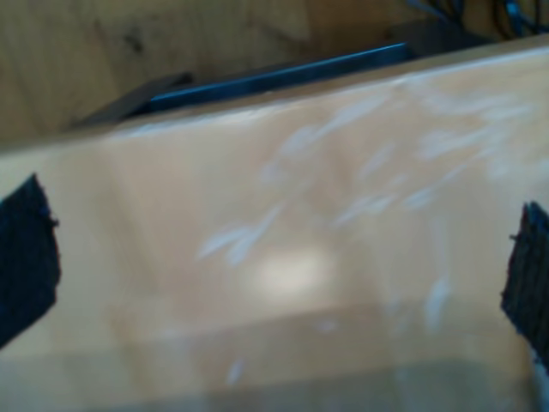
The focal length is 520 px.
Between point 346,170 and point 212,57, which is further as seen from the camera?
point 212,57

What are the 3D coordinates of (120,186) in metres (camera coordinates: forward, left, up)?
(0.306, 0.093, 0.010)

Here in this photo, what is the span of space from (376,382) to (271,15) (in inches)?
18.63

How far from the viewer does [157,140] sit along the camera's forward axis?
293 millimetres

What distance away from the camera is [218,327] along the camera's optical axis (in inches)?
13.17

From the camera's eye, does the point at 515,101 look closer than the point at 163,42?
Yes

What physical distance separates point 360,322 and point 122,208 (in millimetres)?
162

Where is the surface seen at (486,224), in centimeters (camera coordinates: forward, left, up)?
(30.0, -11.8, -1.2)

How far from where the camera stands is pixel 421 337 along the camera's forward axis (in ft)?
1.083

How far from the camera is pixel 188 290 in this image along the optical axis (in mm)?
327

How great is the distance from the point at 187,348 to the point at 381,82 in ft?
0.676

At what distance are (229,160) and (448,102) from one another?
12.2 centimetres

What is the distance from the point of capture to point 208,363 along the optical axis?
346mm

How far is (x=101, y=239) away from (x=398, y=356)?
0.200m

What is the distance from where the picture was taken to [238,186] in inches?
11.76

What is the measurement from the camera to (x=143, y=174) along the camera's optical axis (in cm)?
30.1

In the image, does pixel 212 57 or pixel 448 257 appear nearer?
pixel 448 257

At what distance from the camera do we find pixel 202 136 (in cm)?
28.9

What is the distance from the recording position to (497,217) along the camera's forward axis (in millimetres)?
298

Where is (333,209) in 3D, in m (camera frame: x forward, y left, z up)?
(0.301, -0.030, -0.003)

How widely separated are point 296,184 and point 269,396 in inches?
5.99
